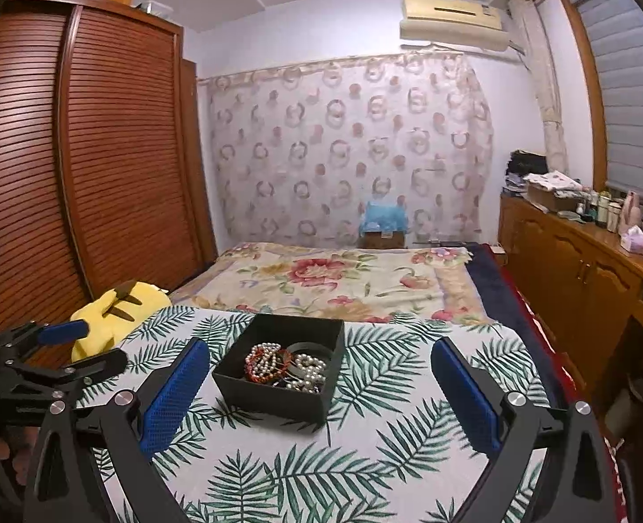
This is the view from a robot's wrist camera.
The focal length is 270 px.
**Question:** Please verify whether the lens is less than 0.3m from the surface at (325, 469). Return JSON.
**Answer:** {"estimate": true}

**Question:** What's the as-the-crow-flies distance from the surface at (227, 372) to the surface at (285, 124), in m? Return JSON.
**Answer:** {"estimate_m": 2.093}

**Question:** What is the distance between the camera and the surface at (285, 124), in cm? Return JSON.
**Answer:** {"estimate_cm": 198.5}

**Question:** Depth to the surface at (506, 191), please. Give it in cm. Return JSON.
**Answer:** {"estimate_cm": 177.5}

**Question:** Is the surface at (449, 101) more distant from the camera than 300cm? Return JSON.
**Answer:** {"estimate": false}

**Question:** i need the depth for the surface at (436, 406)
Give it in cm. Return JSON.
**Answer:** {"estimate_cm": 26.1}

